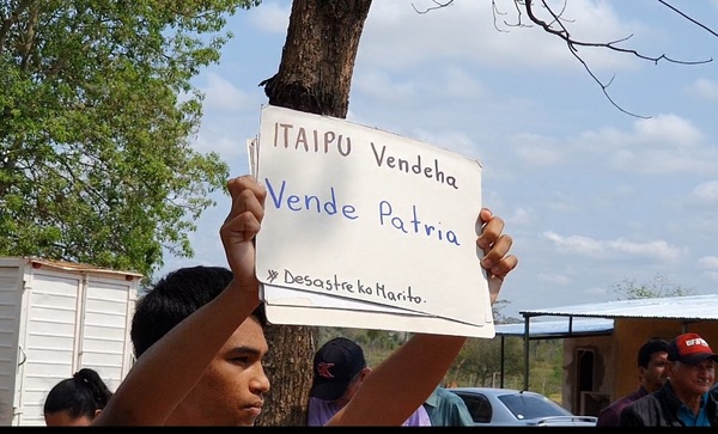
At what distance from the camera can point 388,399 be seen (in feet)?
8.52

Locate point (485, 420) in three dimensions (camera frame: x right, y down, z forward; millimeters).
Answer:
(1556, 2507, 14977)

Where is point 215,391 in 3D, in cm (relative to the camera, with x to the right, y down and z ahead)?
(-27, 33, 231)

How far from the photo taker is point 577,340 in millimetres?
26219

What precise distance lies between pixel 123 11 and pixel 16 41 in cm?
200

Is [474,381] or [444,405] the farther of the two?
[474,381]

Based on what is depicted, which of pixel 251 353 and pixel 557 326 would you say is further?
pixel 557 326

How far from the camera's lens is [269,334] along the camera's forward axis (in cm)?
523

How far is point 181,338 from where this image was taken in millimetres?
1890

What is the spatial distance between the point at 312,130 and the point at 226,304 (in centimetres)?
36

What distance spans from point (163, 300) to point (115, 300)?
45.1 feet

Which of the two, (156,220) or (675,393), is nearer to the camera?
(675,393)

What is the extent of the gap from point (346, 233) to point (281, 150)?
0.61 ft

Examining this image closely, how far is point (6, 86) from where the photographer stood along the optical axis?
18.8m

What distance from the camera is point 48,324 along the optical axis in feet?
49.1

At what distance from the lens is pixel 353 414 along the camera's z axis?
2678 millimetres

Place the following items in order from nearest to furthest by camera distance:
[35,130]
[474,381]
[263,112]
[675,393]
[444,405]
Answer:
[263,112] → [444,405] → [675,393] → [35,130] → [474,381]

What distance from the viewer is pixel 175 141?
20703 millimetres

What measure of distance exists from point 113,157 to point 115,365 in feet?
16.0

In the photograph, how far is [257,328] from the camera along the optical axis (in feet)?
8.00

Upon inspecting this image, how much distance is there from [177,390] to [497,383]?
4889 cm

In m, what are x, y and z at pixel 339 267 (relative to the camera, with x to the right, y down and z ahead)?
(-0.03, 0.09, 2.08)

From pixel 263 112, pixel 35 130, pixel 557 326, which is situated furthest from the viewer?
pixel 557 326
